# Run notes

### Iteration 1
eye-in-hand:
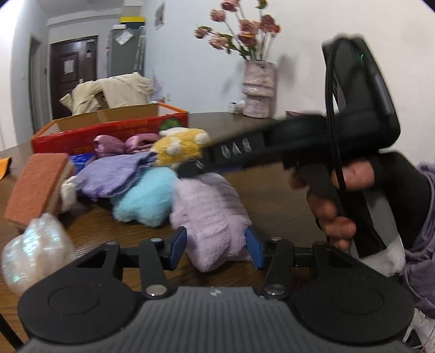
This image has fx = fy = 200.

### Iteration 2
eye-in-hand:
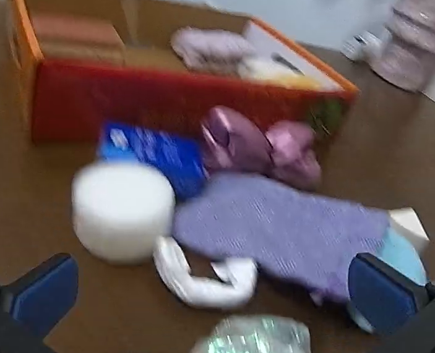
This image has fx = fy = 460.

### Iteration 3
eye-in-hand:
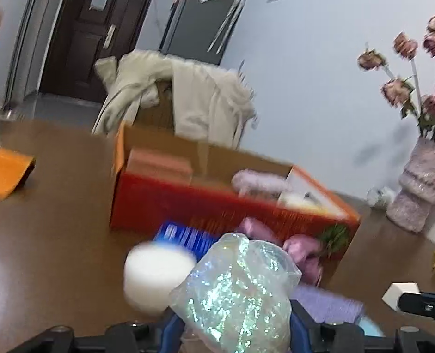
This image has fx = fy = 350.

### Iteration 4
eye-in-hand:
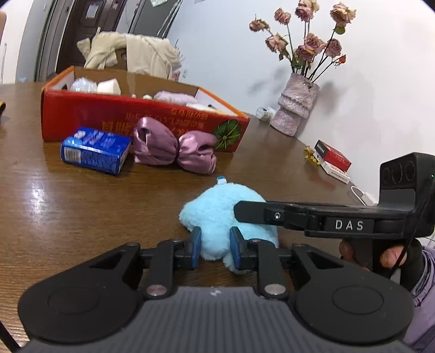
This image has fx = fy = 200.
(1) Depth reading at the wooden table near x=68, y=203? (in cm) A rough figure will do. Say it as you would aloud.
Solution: fifteen centimetres
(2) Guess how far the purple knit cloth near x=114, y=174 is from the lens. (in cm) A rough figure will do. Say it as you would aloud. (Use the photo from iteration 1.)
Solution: twenty centimetres
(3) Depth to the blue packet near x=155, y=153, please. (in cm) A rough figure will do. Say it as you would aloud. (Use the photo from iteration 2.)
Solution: thirty-three centimetres
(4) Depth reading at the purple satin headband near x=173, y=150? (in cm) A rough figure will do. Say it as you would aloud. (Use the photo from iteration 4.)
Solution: twenty-four centimetres
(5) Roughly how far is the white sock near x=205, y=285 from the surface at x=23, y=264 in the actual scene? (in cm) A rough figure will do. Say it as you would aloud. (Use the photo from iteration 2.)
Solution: ten centimetres
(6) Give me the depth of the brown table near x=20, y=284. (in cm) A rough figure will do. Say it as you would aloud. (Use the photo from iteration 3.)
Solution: twenty-three centimetres
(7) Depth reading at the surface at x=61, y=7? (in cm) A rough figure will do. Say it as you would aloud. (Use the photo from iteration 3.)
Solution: three hundred ninety-one centimetres
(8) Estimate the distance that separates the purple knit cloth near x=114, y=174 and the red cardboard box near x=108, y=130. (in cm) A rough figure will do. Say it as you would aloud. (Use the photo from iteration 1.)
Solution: seventeen centimetres
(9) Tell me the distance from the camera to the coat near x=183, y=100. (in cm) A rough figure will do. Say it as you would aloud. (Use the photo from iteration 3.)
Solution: one hundred twenty-one centimetres
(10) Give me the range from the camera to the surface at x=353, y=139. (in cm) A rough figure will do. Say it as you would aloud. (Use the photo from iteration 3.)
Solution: one hundred twenty-three centimetres
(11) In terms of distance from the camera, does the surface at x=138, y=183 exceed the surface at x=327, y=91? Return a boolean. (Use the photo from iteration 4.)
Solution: false
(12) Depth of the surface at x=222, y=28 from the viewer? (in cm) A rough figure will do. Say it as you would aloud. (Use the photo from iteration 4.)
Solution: one hundred twenty-three centimetres
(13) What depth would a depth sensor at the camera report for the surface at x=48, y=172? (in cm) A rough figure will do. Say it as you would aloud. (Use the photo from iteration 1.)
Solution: seventeen centimetres
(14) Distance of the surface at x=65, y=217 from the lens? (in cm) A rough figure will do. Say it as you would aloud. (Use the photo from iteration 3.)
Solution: thirty-five centimetres
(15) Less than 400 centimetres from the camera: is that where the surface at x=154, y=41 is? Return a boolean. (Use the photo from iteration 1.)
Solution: true
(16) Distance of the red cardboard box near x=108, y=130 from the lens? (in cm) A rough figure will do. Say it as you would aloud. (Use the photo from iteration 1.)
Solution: thirty-three centimetres
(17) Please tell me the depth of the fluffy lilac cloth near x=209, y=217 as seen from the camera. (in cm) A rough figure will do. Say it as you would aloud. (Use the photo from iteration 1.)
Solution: fifteen centimetres
